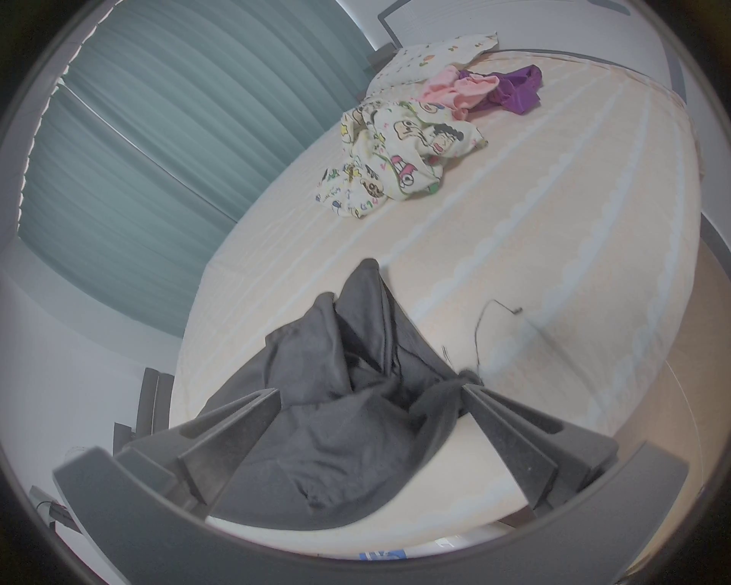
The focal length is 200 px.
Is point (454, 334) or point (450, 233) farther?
point (450, 233)

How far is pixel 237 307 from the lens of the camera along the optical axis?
427mm

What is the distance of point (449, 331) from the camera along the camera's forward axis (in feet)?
0.50

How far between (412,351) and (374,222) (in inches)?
7.36

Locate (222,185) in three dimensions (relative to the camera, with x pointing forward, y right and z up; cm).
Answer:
(114.4, -105.0, 79.3)

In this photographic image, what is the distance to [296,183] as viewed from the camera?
645mm

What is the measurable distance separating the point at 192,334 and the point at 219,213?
108.3cm

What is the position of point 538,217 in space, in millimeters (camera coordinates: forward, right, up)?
(143, 165, 72)

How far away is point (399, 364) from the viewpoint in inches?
5.97

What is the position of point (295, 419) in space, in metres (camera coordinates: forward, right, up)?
(0.174, -0.071, -0.130)

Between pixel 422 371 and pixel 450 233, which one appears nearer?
pixel 422 371

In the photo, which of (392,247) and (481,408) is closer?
(481,408)

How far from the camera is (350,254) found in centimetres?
26.8

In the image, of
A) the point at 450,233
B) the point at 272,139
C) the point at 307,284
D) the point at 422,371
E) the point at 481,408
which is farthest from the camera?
the point at 272,139

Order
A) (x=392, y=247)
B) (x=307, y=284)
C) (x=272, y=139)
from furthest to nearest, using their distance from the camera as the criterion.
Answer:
(x=272, y=139), (x=307, y=284), (x=392, y=247)

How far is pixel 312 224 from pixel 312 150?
0.73 metres

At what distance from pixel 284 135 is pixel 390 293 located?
155.7 centimetres

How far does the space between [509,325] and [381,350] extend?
10.4 cm

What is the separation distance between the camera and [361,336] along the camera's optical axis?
0.581 feet

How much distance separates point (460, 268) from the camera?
17.1 cm

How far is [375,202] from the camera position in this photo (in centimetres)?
27.2

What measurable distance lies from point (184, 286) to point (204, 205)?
848 millimetres

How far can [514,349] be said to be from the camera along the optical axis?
0.12 m
